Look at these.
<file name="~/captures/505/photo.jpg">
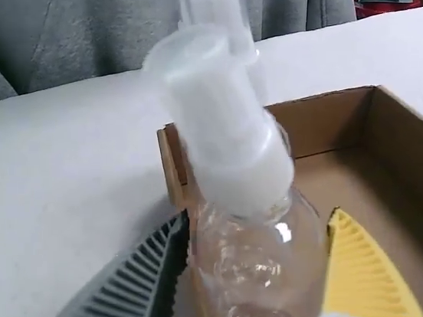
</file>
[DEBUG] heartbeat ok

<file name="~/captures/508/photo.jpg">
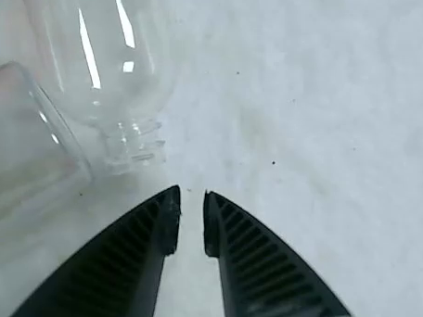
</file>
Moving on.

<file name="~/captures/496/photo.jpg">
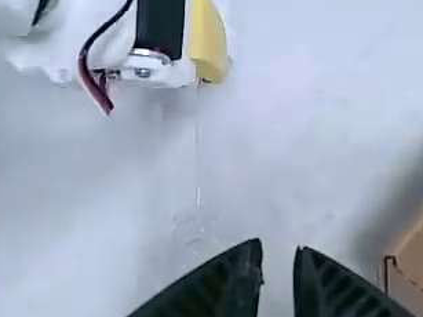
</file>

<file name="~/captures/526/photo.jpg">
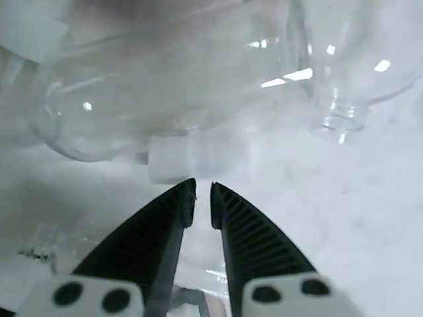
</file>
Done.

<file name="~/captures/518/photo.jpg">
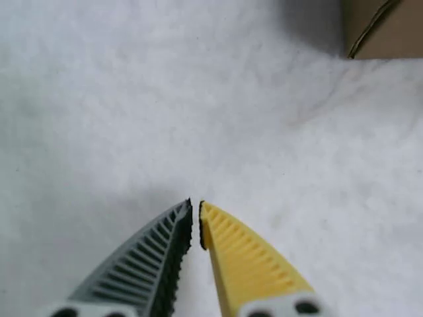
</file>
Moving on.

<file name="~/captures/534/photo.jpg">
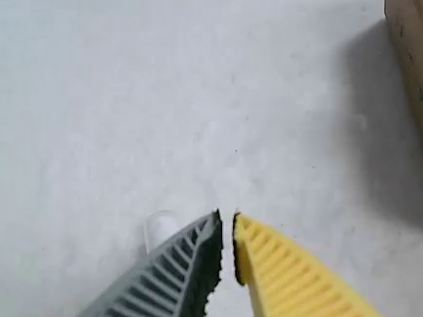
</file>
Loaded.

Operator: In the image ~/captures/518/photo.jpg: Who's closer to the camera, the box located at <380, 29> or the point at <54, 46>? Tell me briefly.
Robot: Closer: the box located at <380, 29>
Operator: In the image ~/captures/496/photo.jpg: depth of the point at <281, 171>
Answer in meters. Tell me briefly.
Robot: Around 0.297 m.
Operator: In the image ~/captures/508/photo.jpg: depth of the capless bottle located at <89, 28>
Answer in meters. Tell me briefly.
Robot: About 0.161 m.
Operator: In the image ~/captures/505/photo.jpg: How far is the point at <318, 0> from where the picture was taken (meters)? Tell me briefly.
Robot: Somewhere near 0.431 m.
